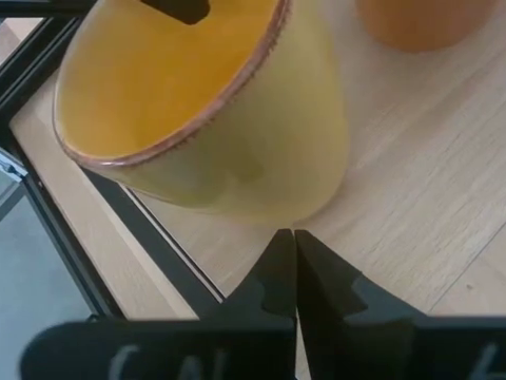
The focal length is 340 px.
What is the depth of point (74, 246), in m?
0.420
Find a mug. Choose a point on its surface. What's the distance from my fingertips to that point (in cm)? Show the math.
Where the fingertips would meet: pixel (299, 248), depth: about 10.9 cm
Mug: pixel (417, 25), depth: about 17.1 cm
Forward = object depth - fingertip depth = 17.1 - 10.9 = 6.2 cm
Right of the fingertips: about 6.5 cm
Down from the fingertips: about -10.1 cm
Distance = sqrt(forward^2 + right^2 + down^2) = sqrt(6.2^2 + 6.5^2 + (-10.1)^2) = 13.5 cm
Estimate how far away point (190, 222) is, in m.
0.200
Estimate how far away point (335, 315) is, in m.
0.070
